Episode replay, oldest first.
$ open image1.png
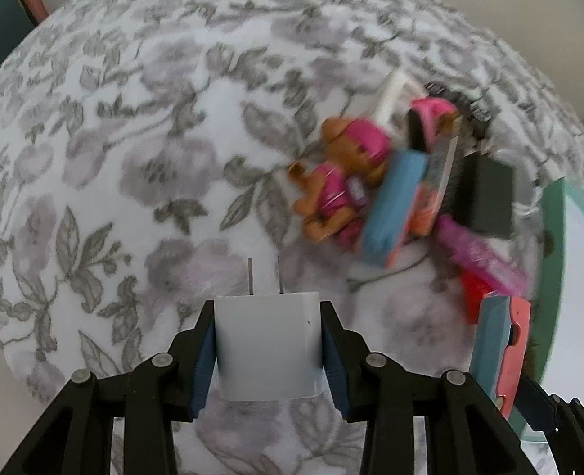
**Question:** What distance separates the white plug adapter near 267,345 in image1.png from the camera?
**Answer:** 9.6cm

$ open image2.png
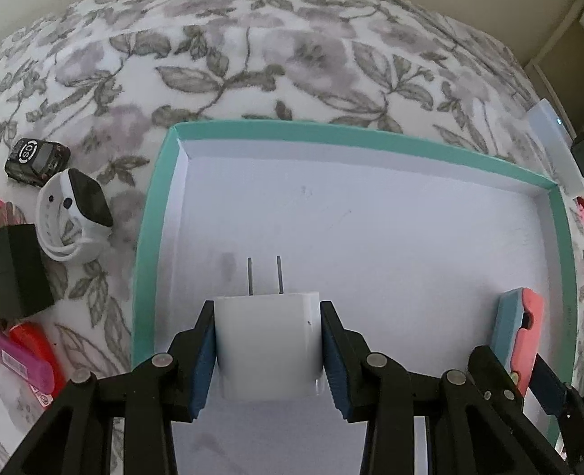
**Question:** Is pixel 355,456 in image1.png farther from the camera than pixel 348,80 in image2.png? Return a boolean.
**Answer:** False

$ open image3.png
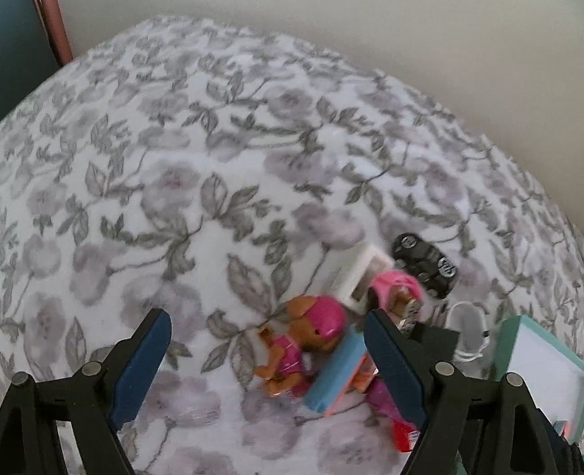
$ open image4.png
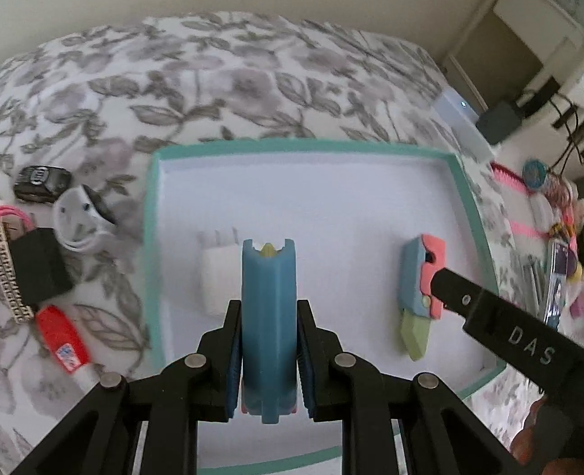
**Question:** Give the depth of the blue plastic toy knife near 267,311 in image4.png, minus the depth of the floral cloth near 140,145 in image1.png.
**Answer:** -8.5cm

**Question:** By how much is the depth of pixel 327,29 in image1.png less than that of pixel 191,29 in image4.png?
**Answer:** 7.1cm

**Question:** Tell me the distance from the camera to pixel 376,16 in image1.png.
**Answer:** 23.4cm

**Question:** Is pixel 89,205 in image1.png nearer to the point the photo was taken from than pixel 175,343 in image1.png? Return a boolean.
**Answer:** False

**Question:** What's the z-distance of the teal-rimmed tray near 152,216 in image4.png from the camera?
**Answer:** 16.9cm

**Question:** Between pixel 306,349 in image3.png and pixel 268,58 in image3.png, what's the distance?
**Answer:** 41.5cm

